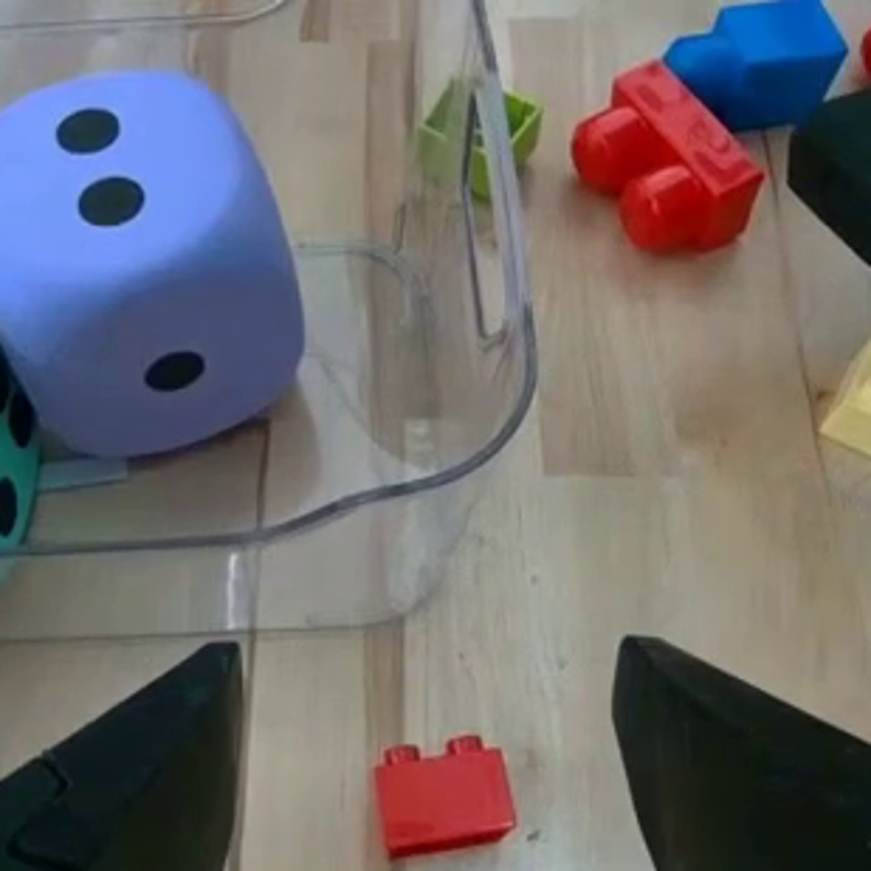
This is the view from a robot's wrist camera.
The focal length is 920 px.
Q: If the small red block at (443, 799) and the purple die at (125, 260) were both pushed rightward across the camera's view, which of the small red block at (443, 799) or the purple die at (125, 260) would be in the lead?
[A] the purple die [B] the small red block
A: B
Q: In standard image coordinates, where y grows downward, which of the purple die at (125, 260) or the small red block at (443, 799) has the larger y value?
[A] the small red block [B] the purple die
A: A
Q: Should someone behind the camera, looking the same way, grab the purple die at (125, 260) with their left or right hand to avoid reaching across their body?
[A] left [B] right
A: A
